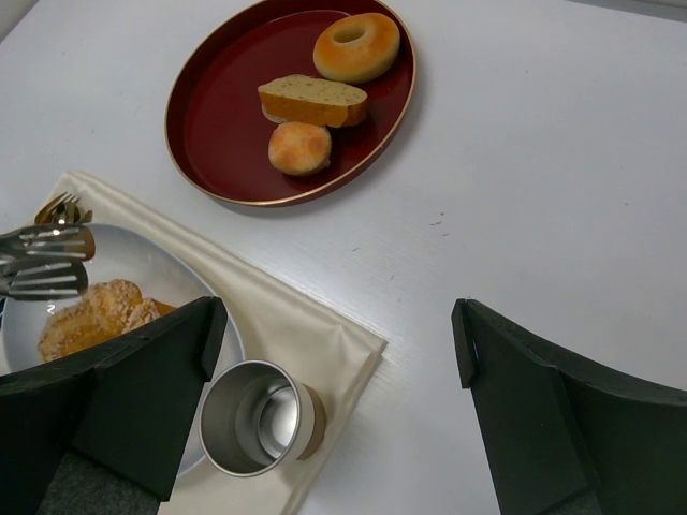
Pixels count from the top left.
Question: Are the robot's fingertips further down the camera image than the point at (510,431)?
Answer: No.

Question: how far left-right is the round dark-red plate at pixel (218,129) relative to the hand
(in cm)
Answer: Left: 15.7 cm.

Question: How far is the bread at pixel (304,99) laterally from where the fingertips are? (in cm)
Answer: Left: 4.5 cm.

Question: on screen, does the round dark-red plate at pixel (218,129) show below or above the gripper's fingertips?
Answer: Above.

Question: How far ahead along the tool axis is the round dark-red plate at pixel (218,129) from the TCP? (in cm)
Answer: 35.5 cm.

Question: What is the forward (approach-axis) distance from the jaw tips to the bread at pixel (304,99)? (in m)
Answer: 0.305 m.

